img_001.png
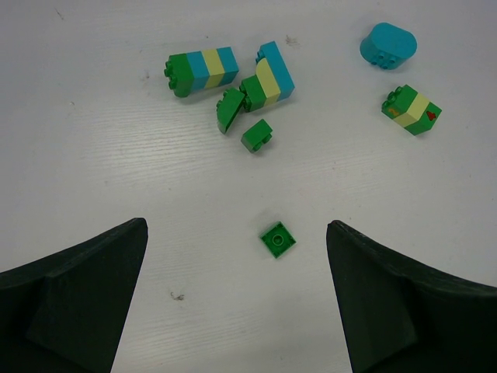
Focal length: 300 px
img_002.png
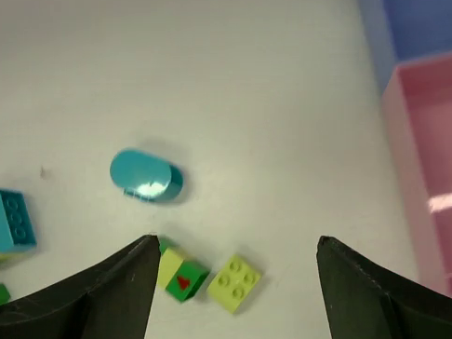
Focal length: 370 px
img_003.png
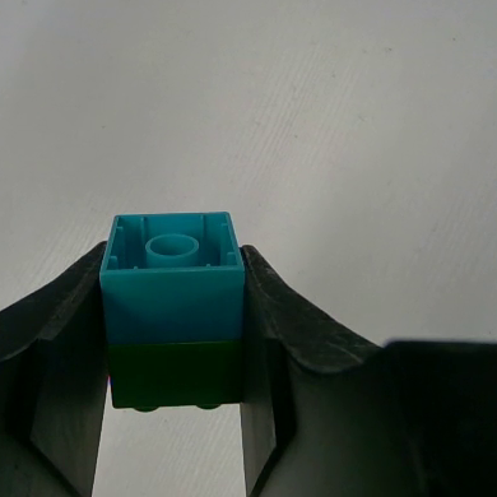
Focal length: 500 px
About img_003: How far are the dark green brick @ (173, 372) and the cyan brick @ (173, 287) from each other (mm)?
Looks like 22 mm.
